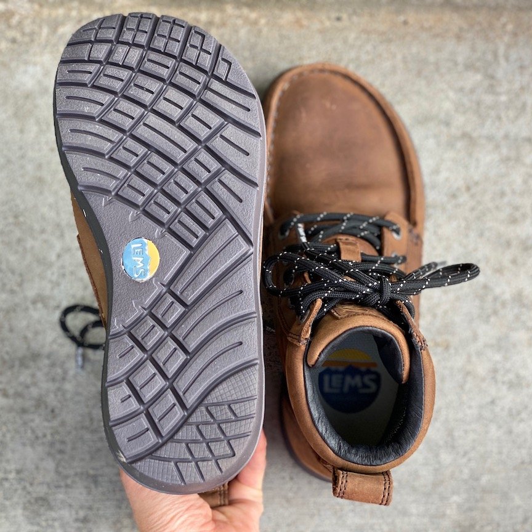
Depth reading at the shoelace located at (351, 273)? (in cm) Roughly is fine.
Approx. 47 cm
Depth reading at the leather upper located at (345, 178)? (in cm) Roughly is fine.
Approx. 57 cm
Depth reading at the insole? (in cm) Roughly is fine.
Approx. 50 cm
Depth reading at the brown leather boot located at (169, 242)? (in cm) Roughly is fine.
Approx. 45 cm
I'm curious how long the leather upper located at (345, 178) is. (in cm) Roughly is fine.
Approx. 33 cm
